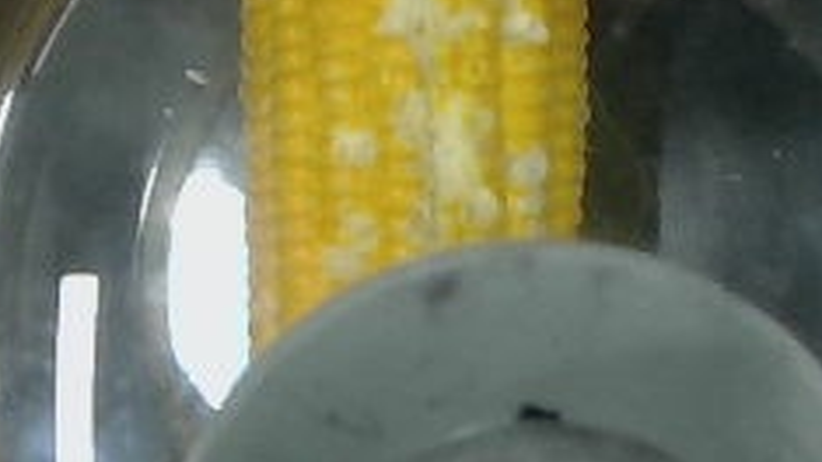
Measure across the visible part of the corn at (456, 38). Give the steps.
Actual size ≈ 4.9 cm
Edge pixels: (243, 38), (582, 38)
Apparent size = 582 − 243 = 339 px
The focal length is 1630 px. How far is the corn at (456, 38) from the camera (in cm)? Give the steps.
Distance = focal length × actual size / apparent size = 1630 × 4.9 / 339 = 23.6 cm
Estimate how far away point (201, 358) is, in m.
0.281
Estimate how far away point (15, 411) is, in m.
0.269
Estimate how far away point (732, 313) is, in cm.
14.9
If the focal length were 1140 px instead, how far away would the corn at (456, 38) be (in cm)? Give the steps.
Distance = focal length × actual size / apparent size = 1140 × 4.9 / 339 = 16.5 cm
